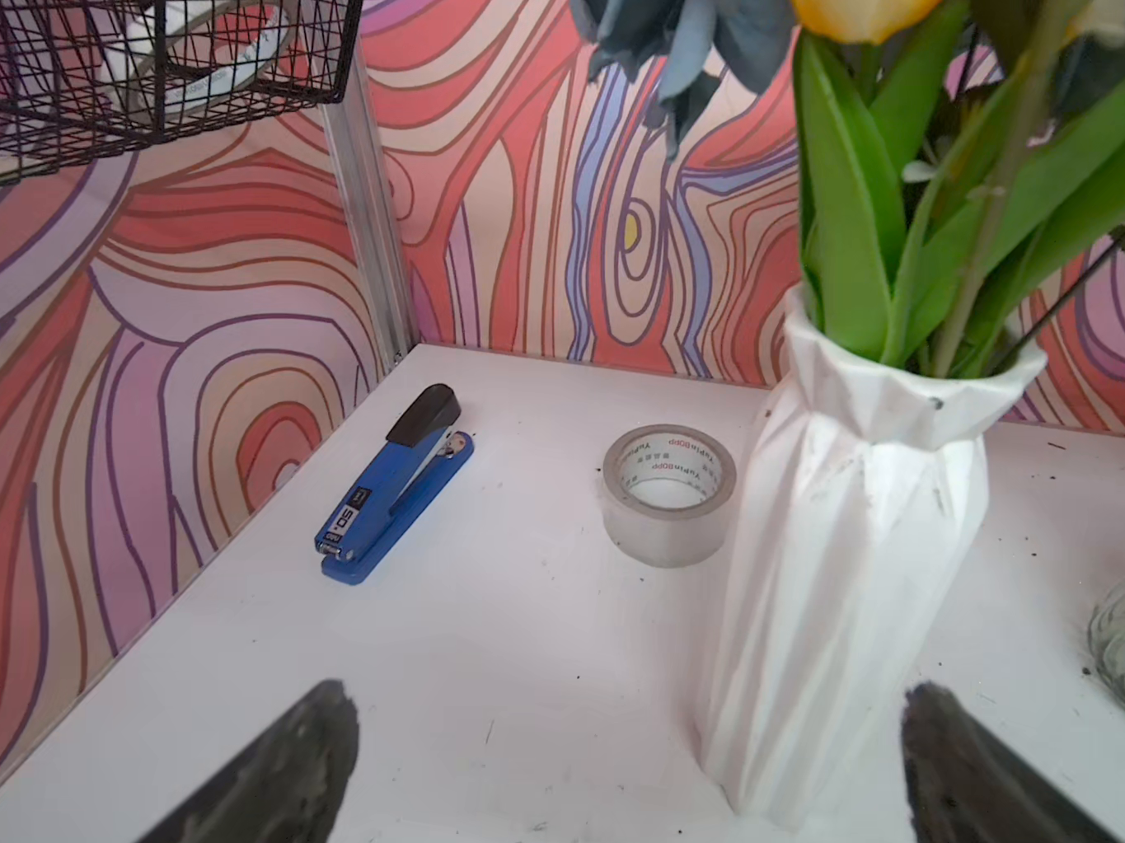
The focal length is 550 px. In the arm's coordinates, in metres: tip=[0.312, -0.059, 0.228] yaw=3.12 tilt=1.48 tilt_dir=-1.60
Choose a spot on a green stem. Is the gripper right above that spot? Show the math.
Green stem: at (1034, 67)
Spot straight below the gripper: below the image
Error right in the image ≈ 0.062 m
Error up in the image ≈ 0.049 m
Image right, in the arm's axes = (cos(yaw), sin(yaw)) = (cos(3.12), sin(3.12)) = (-1.000, 0.022)
Image up, in the arm's axes = (-sin(yaw), cos(yaw)) = (-0.022, -1.000)
Move = error right × image right + error up × image up = 0.062 × (-1.000, 0.022) + 0.049 × (-0.022, -1.000) = (-0.063, -0.048) m
Goal = tip + move = (0.312, -0.059) + (-0.063, -0.048) = (0.249, -0.107) m
Distance to move = √((-0.063)² + (-0.048)²) = 0.079 m
Lined up (within 0.02 m)? 0.079 ≥ 0.02, so no
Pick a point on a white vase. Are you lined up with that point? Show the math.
White vase: at (864, 468)
Spot straight below the gripper: below the image
Error right in the image ≈ 0.070 m
Error up in the image ≈ 0.071 m
Image right, in the arm's axes = (cos(yaw), sin(yaw)) = (cos(3.12), sin(3.12)) = (-1.000, 0.022)
Image up, in the arm's axes = (-sin(yaw), cos(yaw)) = (-0.022, -1.000)
Move = error right × image right + error up × image up = 0.070 × (-1.000, 0.022) + 0.071 × (-0.022, -1.000) = (-0.072, -0.069) m
Goal = tip + move = (0.312, -0.059) + (-0.072, -0.069) = (0.240, -0.128) m
Distance to move = √((-0.072)² + (-0.069)²) = 0.100 m
Lined up (within 0.02 m)? 0.100 ≥ 0.02, so no
